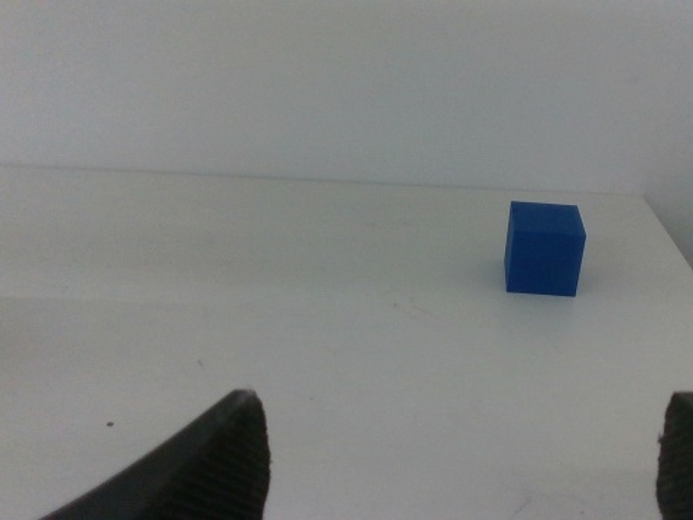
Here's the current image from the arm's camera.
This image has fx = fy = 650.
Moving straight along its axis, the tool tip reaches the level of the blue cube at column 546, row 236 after 0.327 m.
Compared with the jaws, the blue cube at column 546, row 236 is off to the right.
